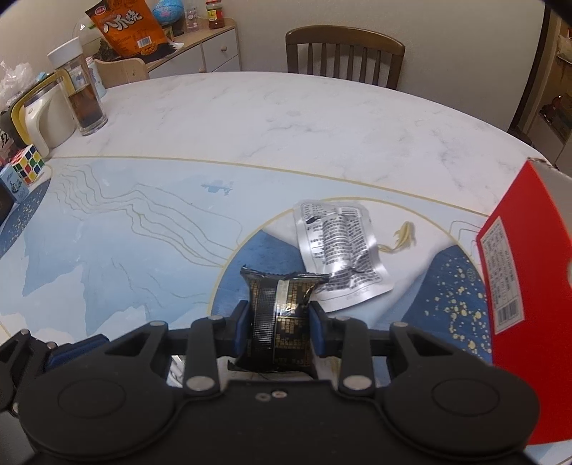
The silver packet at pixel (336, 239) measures 0.060 m across.
